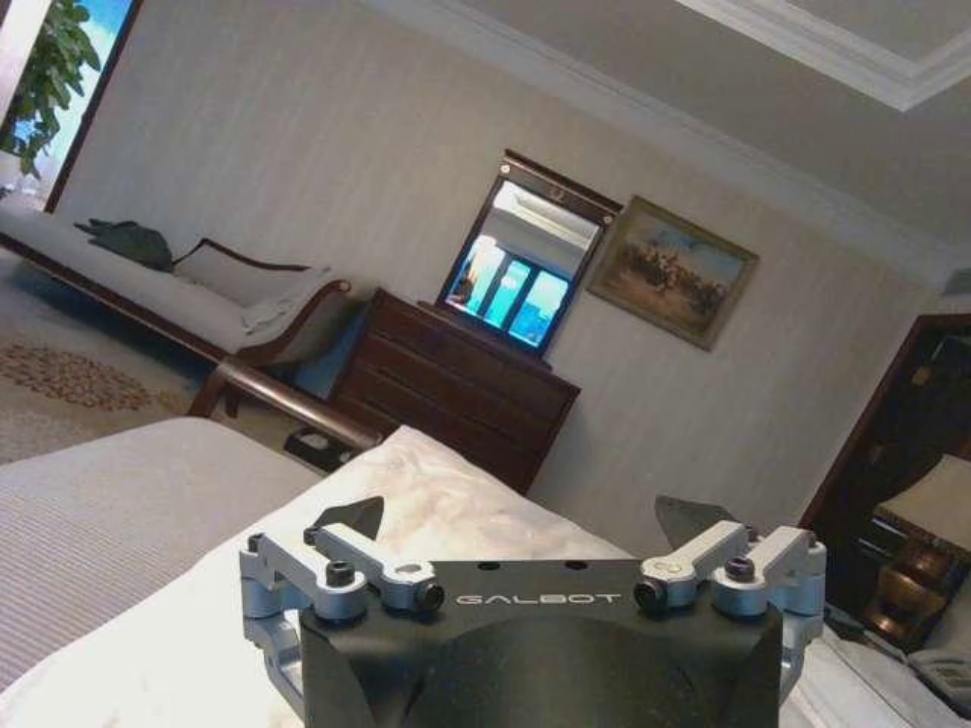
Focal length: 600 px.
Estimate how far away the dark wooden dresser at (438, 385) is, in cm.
301.6
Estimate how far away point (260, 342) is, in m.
2.78
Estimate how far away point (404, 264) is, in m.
3.44
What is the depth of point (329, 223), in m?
3.44
